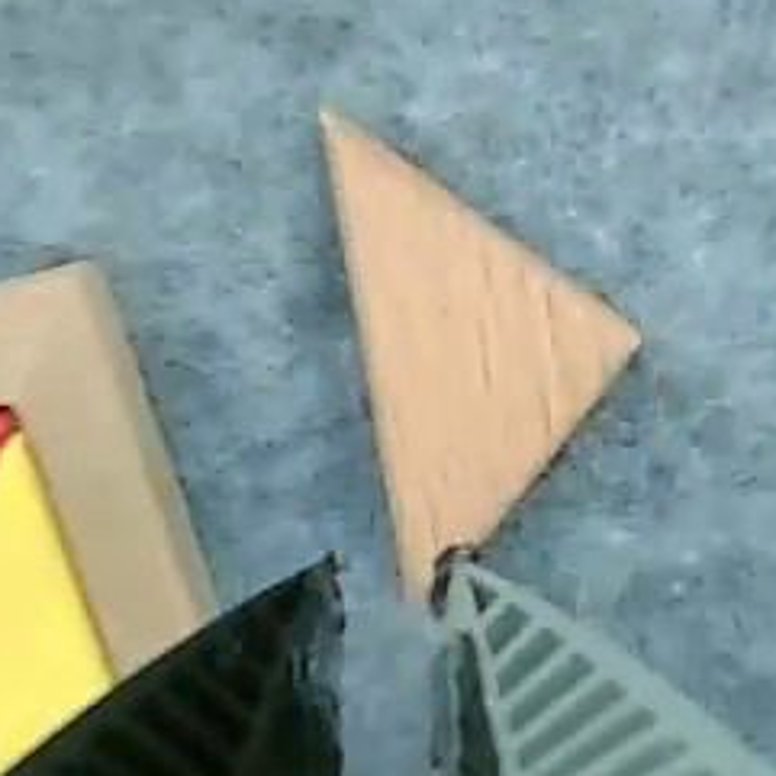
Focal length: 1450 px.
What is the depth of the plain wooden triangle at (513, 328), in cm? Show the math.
Physical size ~ 2.3 cm
Edges: (363, 356), (613, 310)
Size in pixels = sqrt((613 - 363)**2 + (356 - 310)**2) = 254 px
Depth = focal length * physical size / size in pixels = 1450 * 2.3 / 254 = 13.1 cm
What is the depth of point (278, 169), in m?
0.13
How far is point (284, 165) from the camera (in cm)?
13.3
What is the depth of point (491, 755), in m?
0.10
